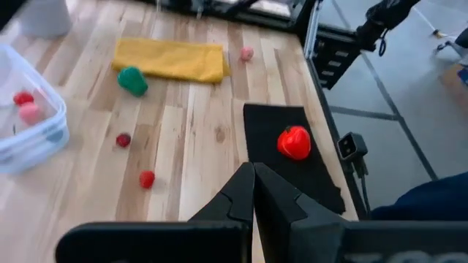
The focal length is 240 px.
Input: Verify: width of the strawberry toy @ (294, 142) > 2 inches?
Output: Yes.
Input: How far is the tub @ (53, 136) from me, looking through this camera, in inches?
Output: Around 13 inches.
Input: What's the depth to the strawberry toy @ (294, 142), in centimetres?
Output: The strawberry toy @ (294, 142) sits about 42 centimetres away.
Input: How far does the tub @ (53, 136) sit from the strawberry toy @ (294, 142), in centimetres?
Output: Approximately 37 centimetres.
